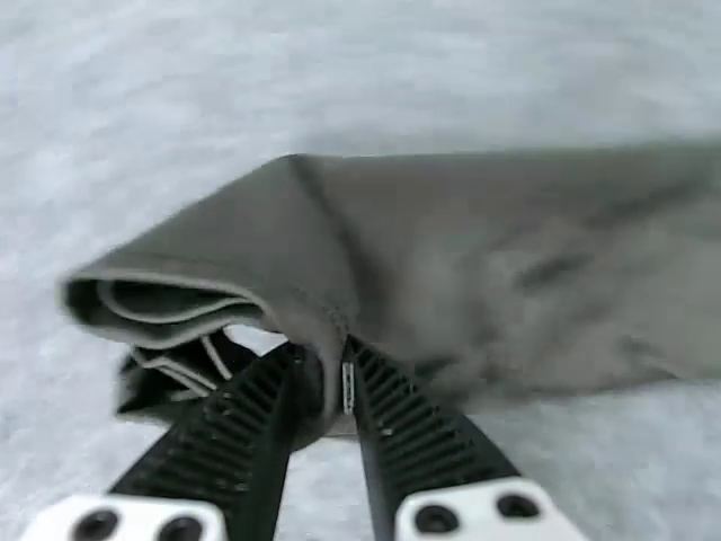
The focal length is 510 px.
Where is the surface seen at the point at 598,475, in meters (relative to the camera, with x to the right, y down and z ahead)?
(0.126, 0.105, 0.257)

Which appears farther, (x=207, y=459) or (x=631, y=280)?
(x=631, y=280)

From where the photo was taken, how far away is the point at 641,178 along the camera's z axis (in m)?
0.23

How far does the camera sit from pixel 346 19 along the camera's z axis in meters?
0.23

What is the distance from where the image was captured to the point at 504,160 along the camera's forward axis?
23.3 cm

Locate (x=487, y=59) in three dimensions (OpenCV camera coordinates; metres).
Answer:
(0.064, -0.094, 0.234)

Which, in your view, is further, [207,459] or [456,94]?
[456,94]

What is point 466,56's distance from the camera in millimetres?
233

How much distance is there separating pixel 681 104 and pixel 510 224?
0.10 meters

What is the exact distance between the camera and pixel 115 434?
246 millimetres

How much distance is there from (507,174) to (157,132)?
0.520 ft

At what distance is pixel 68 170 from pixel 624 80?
0.843 ft

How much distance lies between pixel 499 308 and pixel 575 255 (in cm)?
4.2

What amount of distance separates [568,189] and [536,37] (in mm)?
71

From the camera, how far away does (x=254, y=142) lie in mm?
233

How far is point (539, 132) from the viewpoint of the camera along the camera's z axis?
0.24 metres

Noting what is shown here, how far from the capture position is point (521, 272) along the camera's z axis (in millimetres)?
232

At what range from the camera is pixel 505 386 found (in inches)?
9.22

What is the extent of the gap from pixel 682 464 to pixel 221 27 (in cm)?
30.5

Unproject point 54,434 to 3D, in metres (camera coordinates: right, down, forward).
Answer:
(-0.139, 0.081, 0.245)

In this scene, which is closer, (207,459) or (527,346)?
(207,459)
